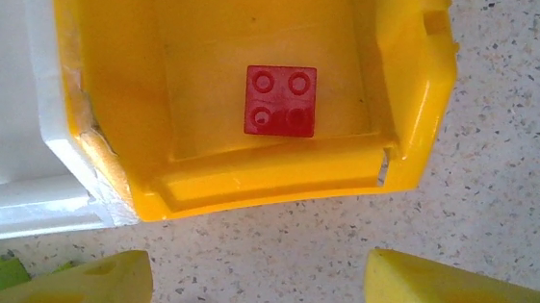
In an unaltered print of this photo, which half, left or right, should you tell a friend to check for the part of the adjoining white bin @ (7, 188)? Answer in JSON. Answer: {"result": "left"}
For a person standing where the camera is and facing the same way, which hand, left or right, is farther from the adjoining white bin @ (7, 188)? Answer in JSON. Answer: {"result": "right"}
